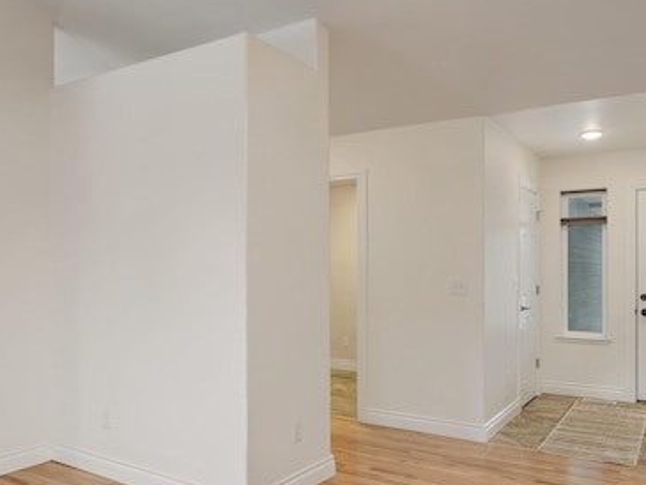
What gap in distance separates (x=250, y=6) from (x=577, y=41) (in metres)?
1.86

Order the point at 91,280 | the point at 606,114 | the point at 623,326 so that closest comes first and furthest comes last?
1. the point at 91,280
2. the point at 606,114
3. the point at 623,326

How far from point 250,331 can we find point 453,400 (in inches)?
85.2

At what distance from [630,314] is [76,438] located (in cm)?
499

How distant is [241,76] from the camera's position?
295 centimetres

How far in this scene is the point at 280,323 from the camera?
3110 mm

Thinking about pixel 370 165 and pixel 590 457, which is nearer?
pixel 590 457

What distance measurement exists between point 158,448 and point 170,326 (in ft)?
2.26

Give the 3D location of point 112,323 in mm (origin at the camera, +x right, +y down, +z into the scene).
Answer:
(-1232, 474, 3416)

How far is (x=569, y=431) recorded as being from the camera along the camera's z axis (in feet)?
15.1

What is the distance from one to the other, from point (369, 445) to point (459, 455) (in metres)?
0.63

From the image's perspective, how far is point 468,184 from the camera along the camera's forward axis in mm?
4480

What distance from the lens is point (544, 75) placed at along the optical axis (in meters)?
3.85

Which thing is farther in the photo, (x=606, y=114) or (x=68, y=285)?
(x=606, y=114)

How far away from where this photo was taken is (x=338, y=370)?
7.48 m

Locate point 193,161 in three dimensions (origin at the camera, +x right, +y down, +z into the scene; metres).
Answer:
(-0.67, -0.41, 3.11)

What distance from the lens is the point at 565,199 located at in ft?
20.0

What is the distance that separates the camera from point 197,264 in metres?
3.07

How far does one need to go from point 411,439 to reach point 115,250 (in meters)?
2.50

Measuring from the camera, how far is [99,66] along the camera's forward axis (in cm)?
461

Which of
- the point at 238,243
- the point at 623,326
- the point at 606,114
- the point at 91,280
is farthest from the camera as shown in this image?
the point at 623,326

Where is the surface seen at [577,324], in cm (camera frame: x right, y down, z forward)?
(255, 84, 601)

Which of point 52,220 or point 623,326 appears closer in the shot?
point 52,220
